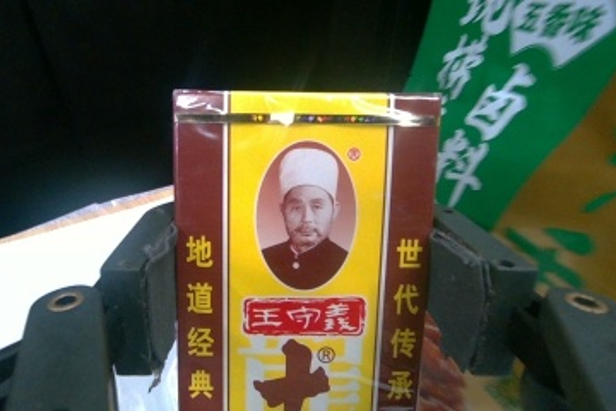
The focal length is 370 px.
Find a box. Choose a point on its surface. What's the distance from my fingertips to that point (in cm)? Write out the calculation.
Where the fingertips would meet: pixel (293, 233), depth ≈ 11.2 cm
Box: pixel (307, 166), depth ≈ 8.3 cm
Ahead = object depth − fingertip depth = 8.3 − 11.2 = -2.9 cm
Right of the fingertips ≈ 0.1 cm
Down from the fingertips ≈ -1.7 cm
Distance = √(ahead² + right² + down²) = √((-2.9)² + 0.1² + (-1.7)²) = 3.4 cm
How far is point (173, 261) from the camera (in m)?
0.084
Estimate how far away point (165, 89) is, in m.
1.113
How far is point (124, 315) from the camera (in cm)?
7.1
